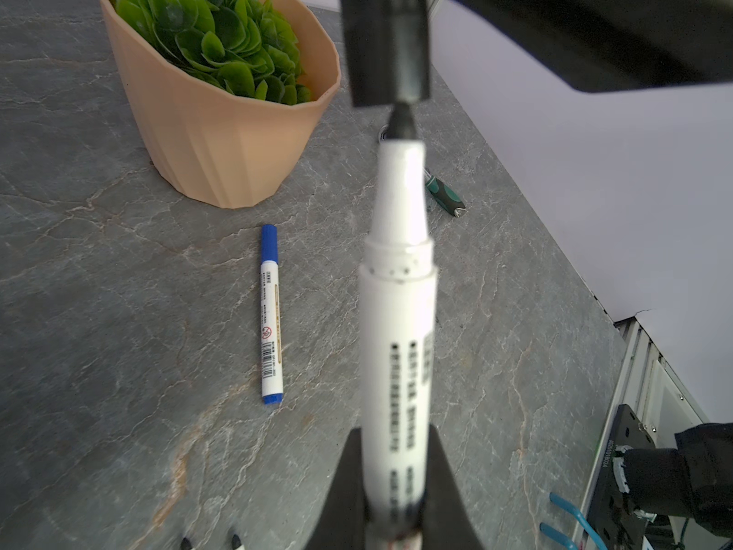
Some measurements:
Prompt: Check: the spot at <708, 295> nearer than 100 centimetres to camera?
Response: Yes.

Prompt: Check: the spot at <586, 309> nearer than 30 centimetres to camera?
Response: No.

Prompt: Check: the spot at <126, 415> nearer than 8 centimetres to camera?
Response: No.

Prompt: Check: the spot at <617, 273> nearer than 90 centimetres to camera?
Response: Yes.

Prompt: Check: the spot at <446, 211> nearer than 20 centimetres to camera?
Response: No.

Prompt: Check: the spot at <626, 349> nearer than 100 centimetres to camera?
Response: Yes.

